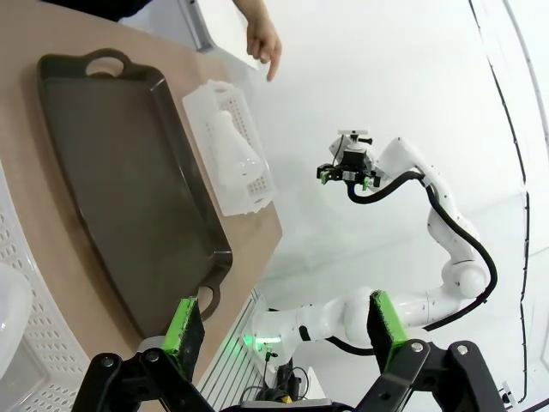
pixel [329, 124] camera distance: 1.5 m
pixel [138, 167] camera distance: 0.4 m
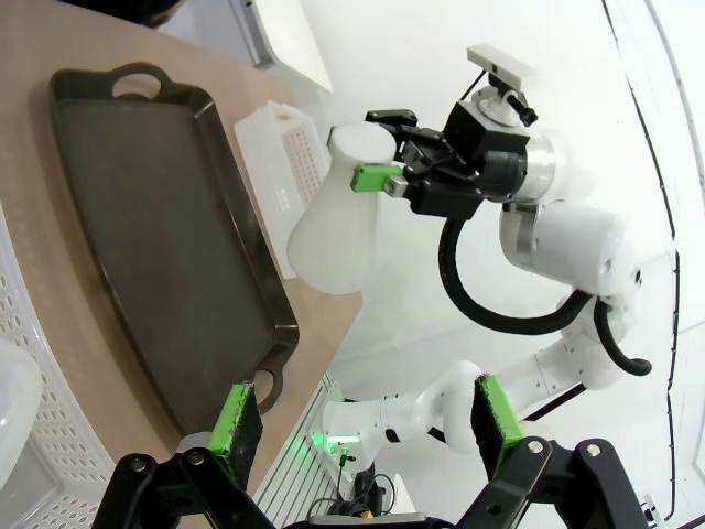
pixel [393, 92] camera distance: 1.5 m
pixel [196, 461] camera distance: 0.1 m
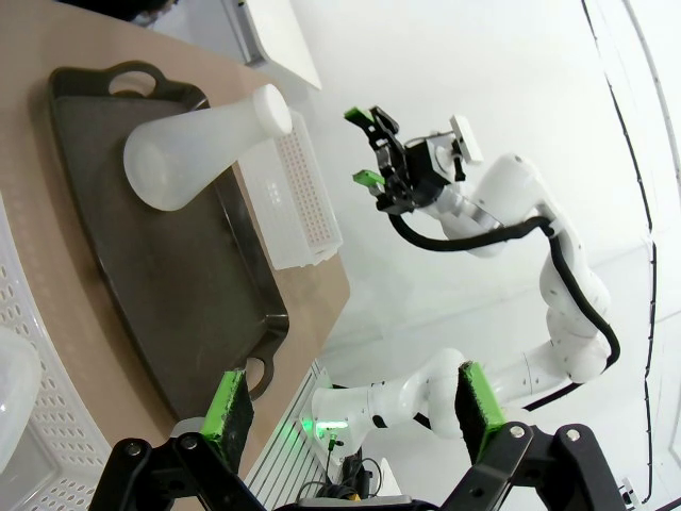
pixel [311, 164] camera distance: 0.8 m
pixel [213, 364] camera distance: 0.4 m
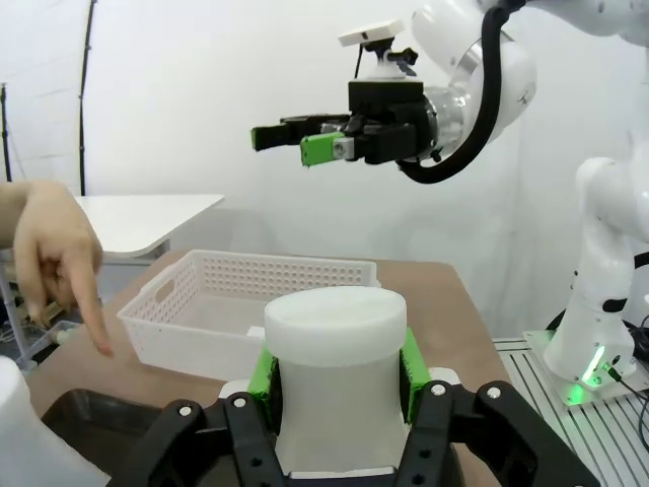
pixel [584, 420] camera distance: 0.5 m
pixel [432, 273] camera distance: 0.7 m
